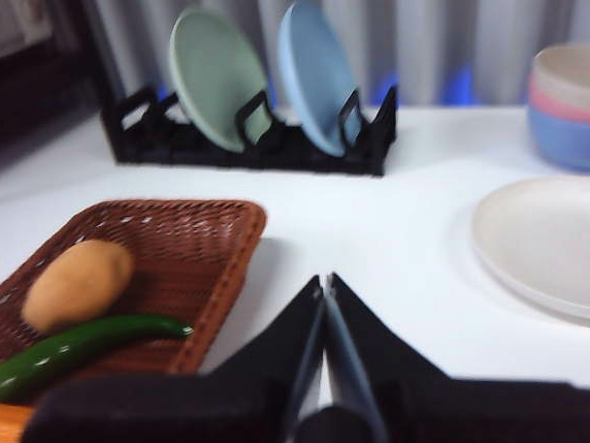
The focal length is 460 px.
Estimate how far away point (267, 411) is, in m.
0.057
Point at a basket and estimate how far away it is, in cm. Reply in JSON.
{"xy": [192, 247], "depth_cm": 46.5}
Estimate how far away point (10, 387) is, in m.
0.318
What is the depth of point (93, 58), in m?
0.874
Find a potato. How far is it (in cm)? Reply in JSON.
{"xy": [80, 285], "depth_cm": 35.8}
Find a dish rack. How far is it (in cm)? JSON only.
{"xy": [156, 140], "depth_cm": 69.8}
